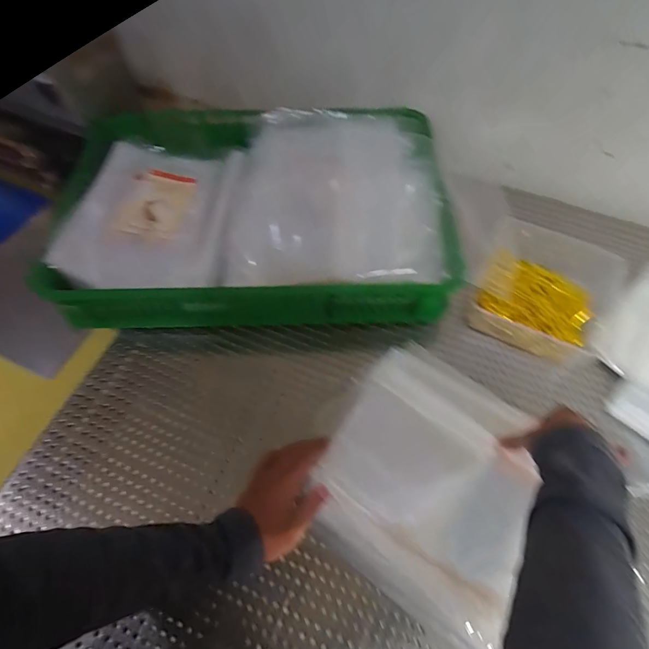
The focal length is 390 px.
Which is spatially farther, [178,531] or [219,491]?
[219,491]

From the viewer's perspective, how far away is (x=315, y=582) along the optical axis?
1.473 ft

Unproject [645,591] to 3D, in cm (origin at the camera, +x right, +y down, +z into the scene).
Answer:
(37.1, 30.9, 44.7)

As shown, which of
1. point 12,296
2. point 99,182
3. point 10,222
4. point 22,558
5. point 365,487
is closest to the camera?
point 22,558

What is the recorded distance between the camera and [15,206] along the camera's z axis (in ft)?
2.733

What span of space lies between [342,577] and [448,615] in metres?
0.119

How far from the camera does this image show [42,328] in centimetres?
60.4

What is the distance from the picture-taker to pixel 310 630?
1.401 ft

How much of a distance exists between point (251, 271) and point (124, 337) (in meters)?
0.227

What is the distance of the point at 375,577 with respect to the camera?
42.9 cm

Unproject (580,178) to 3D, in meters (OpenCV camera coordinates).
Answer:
(0.466, -0.265, 0.703)

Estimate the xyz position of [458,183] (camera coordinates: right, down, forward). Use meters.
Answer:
(0.250, -0.263, 0.723)

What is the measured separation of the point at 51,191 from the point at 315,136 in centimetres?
52.2

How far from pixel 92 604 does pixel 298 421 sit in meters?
0.280

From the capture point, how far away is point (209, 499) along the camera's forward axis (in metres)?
0.482

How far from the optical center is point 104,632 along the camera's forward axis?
41.7 cm

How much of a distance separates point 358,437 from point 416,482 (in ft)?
0.282

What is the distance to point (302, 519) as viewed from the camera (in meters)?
0.437

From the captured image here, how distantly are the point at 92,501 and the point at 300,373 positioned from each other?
306 millimetres

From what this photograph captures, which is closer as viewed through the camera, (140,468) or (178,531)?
(178,531)

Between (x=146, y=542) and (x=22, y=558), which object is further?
(x=146, y=542)

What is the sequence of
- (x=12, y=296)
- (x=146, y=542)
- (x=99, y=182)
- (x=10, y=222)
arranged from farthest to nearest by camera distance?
1. (x=10, y=222)
2. (x=99, y=182)
3. (x=12, y=296)
4. (x=146, y=542)

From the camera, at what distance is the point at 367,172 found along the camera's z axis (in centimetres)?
63.5
